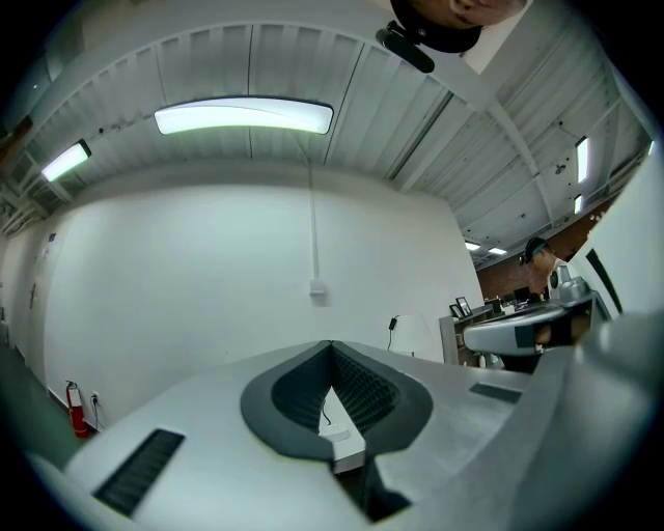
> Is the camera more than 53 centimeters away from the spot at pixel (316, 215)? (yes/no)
yes
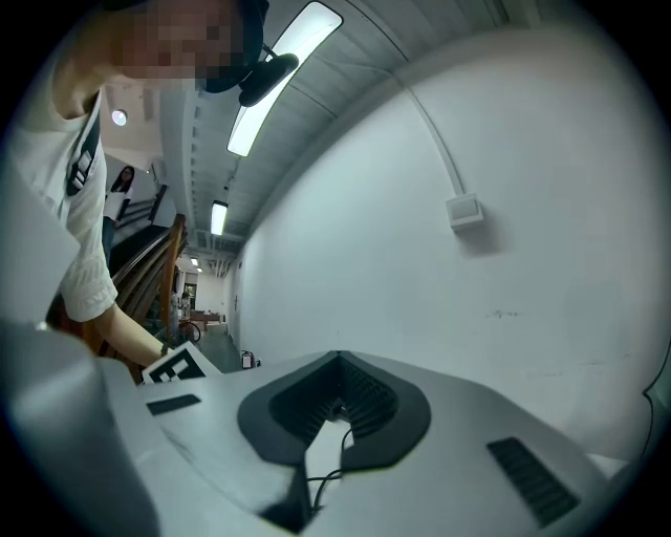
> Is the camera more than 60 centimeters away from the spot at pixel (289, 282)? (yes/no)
yes
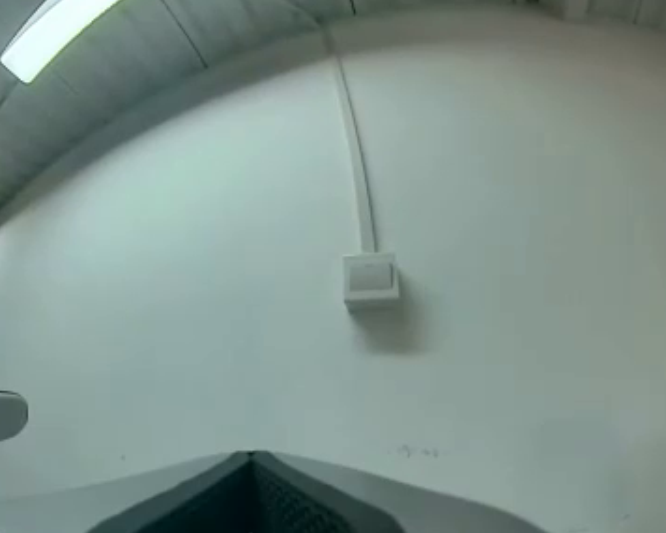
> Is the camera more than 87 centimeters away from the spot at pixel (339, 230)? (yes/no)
no
